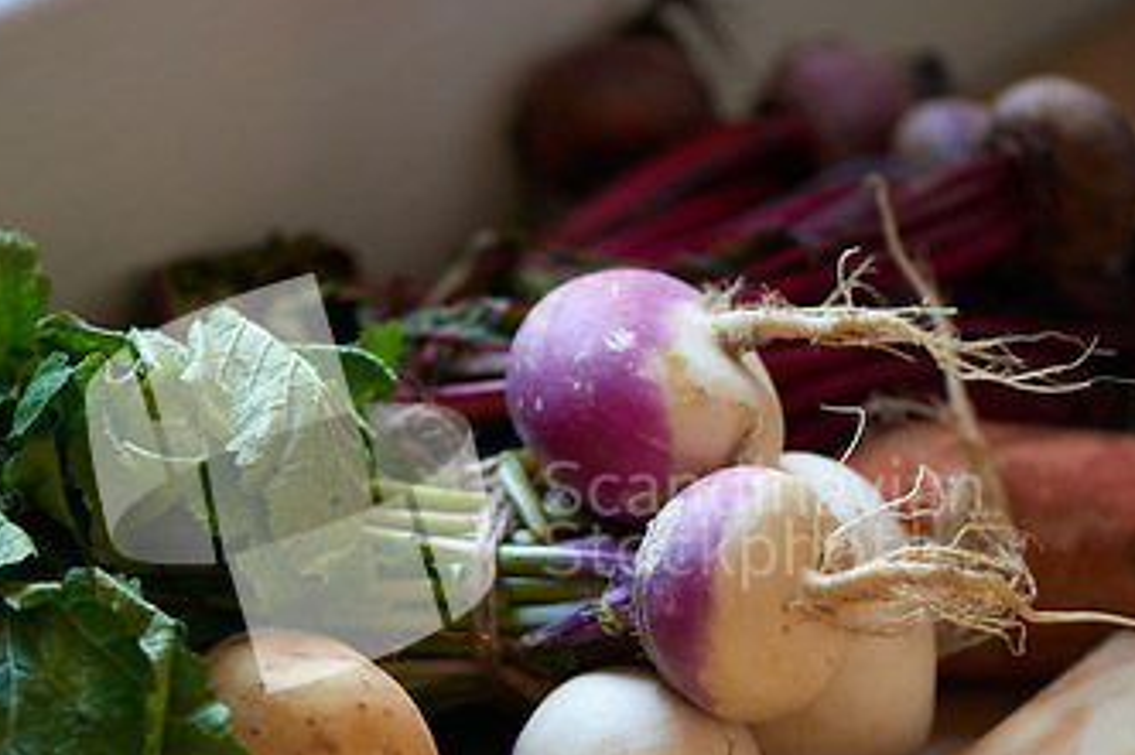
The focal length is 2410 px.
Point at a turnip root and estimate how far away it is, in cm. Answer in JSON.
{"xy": [685, 377], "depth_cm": 55.0}
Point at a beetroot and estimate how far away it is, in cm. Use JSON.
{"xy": [1075, 169], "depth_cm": 68.7}
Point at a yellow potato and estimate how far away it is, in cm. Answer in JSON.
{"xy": [329, 739], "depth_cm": 52.4}
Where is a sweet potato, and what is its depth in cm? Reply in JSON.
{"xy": [1099, 534], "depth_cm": 63.2}
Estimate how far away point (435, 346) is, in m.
0.641
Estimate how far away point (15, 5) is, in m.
0.605
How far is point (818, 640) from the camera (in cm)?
52.9
